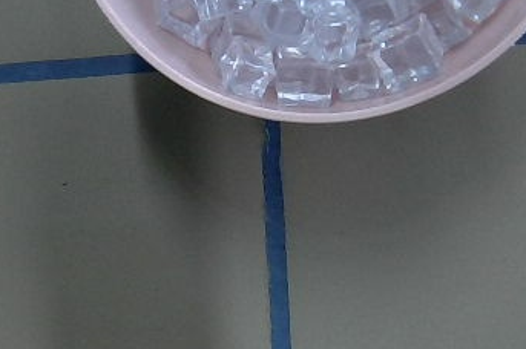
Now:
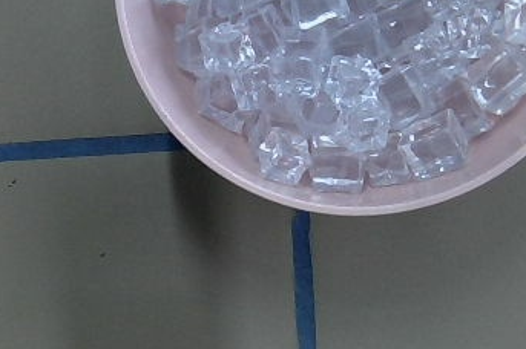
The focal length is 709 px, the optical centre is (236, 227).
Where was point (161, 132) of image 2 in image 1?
[124, 53]
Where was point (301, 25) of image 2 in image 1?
out of view
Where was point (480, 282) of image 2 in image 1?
[459, 208]
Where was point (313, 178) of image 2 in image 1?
[278, 93]
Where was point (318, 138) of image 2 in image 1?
[283, 49]
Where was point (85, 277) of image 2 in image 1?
[46, 207]
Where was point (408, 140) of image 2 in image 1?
[379, 47]
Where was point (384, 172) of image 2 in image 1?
[354, 86]
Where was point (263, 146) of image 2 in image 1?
[224, 58]
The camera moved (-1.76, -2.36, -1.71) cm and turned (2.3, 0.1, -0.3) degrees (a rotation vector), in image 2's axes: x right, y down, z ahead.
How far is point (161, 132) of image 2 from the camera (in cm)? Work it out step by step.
Match in image 1: (124, 53)
Lens distortion: small
Corrected for the turn = (124, 53) rotated by (-2.3, -0.1, 0.3) degrees = (125, 82)
Disparity in y = 82 - 132 = -50 px
Pixels from centre = 82 - 227 = -145 px
Depth = (focal length * move down - pixels from centre * move ahead) / disparity = (709 * (-2.36) - (-145) * (-1.71)) / (-50) = (-1673.24 - 247.95) / (-50) = -1921.19 / (-50) = 38.4 cm
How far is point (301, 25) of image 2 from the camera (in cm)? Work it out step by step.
Match in image 1: out of view, so can't triangulate
Estimated depth: about 32.1 cm
